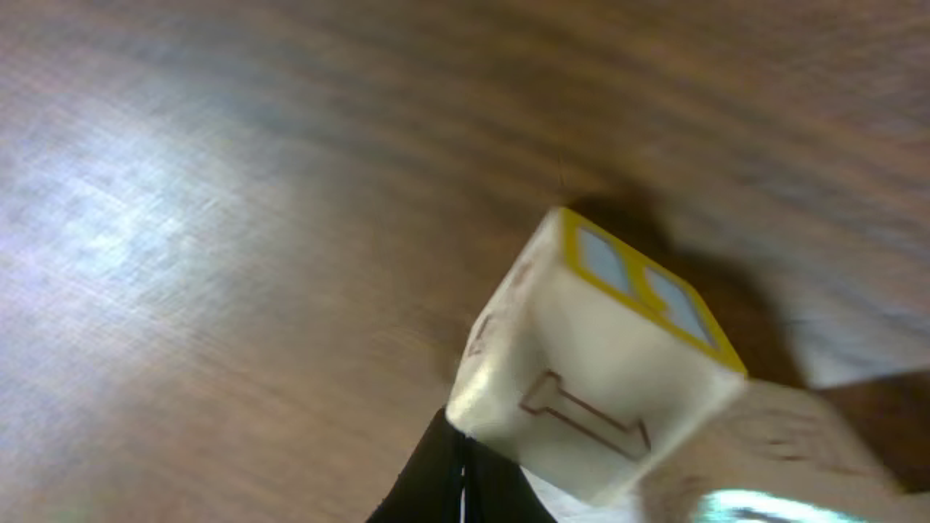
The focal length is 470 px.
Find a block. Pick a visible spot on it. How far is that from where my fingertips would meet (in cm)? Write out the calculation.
Where the fingertips would meet: pixel (459, 433), depth ≈ 9.5 cm
Block: pixel (602, 369), depth ≈ 6.6 cm
Ahead = object depth - fingertip depth = 6.6 - 9.5 = -2.9 cm
Right of the fingertips ≈ 2.0 cm
Down from the fingertips ≈ -1.9 cm
Distance = sqrt(ahead^2 + right^2 + down^2) = sqrt((-2.9)^2 + 2.0^2 + (-1.9)^2) = 4.0 cm
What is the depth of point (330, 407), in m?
0.114
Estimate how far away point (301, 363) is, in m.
0.111
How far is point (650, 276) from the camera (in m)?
0.078
